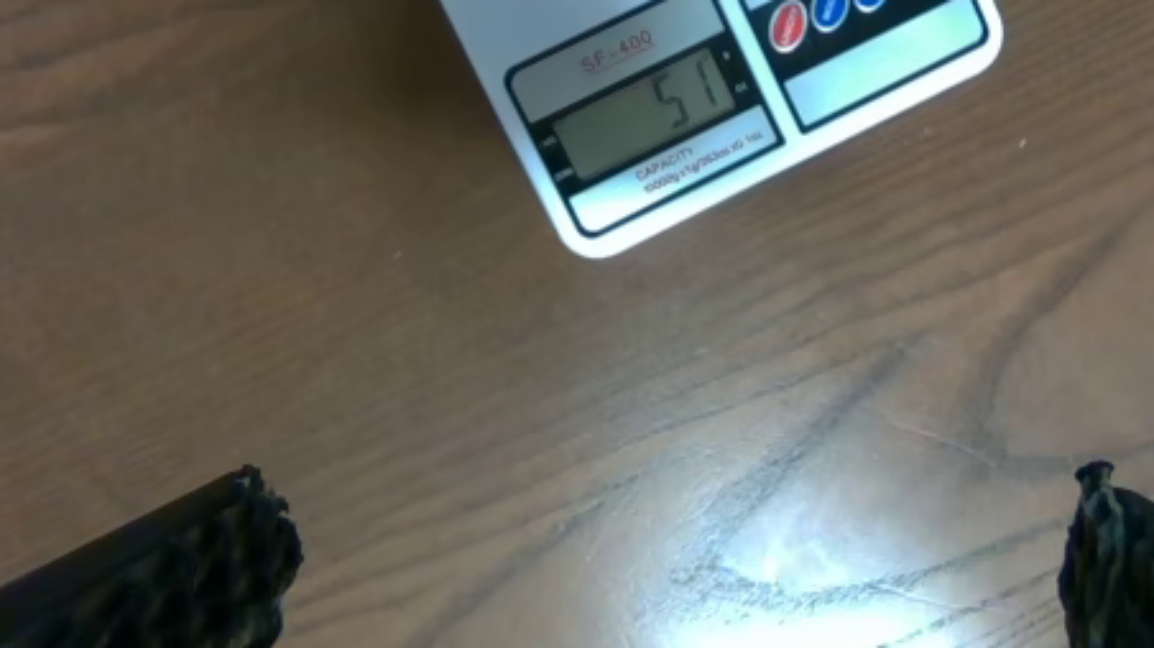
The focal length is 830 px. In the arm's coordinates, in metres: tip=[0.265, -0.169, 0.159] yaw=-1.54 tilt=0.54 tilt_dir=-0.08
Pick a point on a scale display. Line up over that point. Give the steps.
Scale display: at (675, 98)
Spot straight below the gripper: (648, 391)
Offset right in the picture ≈ 0.007 m
Offset up in the picture ≈ 0.089 m
Picture right, in the arm's axes = (cos(yaw), sin(yaw)) = (cos(-1.54), sin(-1.54)) = (0.031, -1.000)
Picture up, in the arm's axes = (-sin(yaw), cos(yaw)) = (1.000, 0.031)
Move = offset right · picture right + offset up · picture up = 0.007 · (0.031, -1.000) + 0.089 · (1.000, 0.031) = (0.089, -0.004) m
Goal = tip + move = (0.265, -0.169) + (0.089, -0.004) = (0.354, -0.173) m
Distance to move = √(0.089² + (-0.004)²) = 0.089 m
Already lined up (within 0.02 m)? 0.089 ≥ 0.02, so no
